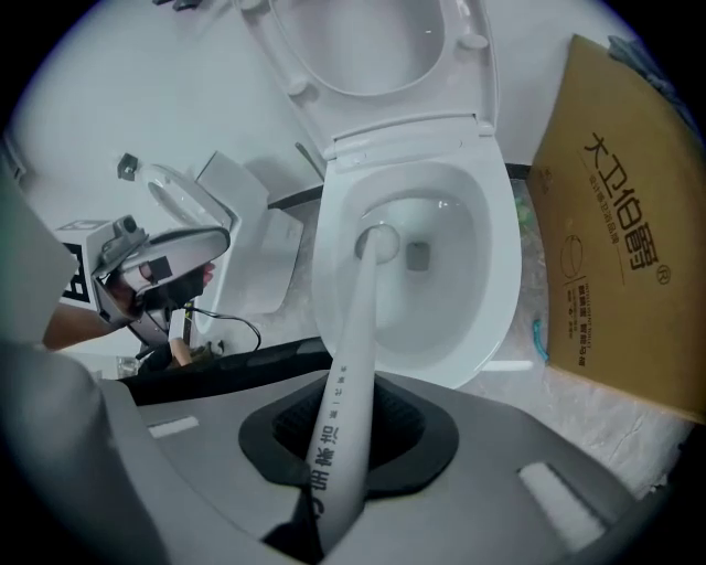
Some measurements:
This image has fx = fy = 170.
Q: please estimate depth for the bowl @ (491, 277)
A: Roughly 184mm from the viewpoint.
Q: So how far is the handle @ (353, 354) from the bowl @ (491, 277)?
A: roughly 209mm
Q: Need depth of the handle @ (353, 354) from the camera.
A: Maybe 102mm.
Q: Please report the distance between the lens and the surface at (428, 254).
A: I'd estimate 485mm.
Q: Which is nearer in depth, the surface at (392, 286) or the surface at (317, 279)?
A: The surface at (317, 279) is nearer.
Q: How far does the surface at (428, 182) lie from the point of view of this shot?
A: About 307mm from the camera.
Q: If I'm looking through this camera, how far away is the surface at (256, 301)?
A: Depth: 757mm.
Q: Find the depth of the surface at (274, 302).
A: Roughly 856mm.
